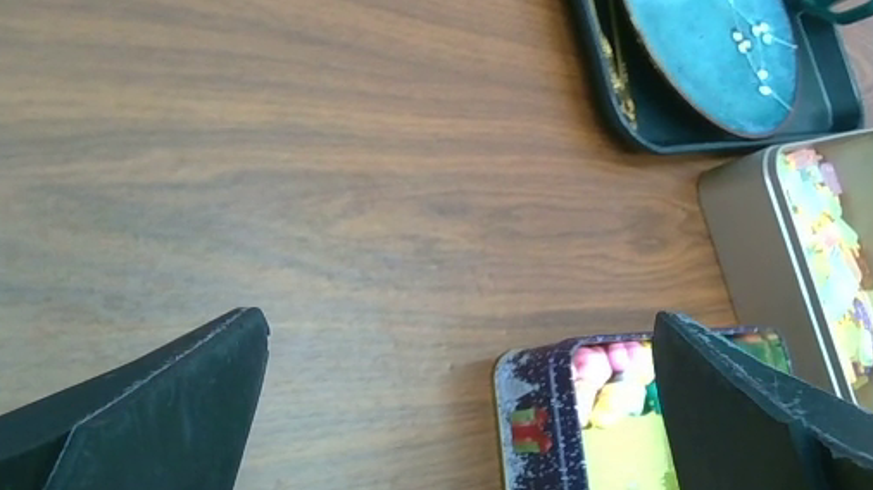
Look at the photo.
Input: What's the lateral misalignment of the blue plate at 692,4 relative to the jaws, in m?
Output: 0.159 metres to the right
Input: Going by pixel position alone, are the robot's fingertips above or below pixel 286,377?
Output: Above
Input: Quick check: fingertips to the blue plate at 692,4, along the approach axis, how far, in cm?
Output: Roughly 37.5 centimetres
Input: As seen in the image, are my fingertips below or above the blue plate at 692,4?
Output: Below
